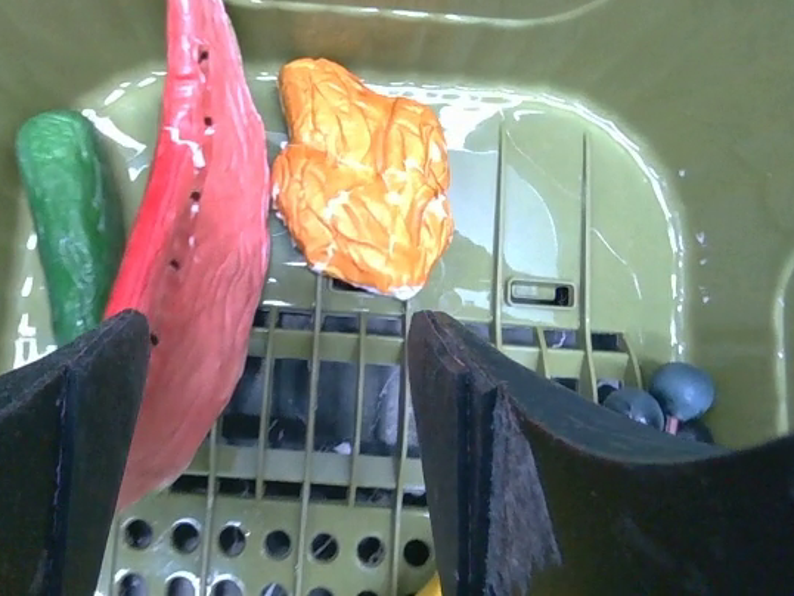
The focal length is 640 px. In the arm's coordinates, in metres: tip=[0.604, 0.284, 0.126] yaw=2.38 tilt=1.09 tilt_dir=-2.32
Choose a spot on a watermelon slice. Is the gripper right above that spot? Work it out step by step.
Watermelon slice: at (192, 272)
Where the gripper would land: (287, 343)
Error right in the picture: about -0.026 m
Error up in the picture: about 0.017 m
Picture right, in the arm's axes = (cos(yaw), sin(yaw)) = (cos(2.38), sin(2.38)) = (-0.724, 0.690)
Picture up, in the arm's axes = (-sin(yaw), cos(yaw)) = (-0.690, -0.724)
Move = error right * picture right + error up * picture up = -0.026 * (-0.724, 0.690) + 0.017 * (-0.690, -0.724) = (0.007, -0.030) m
New position = tip + move = (0.604, 0.284) + (0.007, -0.030) = (0.611, 0.254) m
Length of the move = sqrt(0.007^2 + (-0.030)^2) = 0.031 m
Lined up (within 0.02 m)? 0.031 >= 0.02, so no
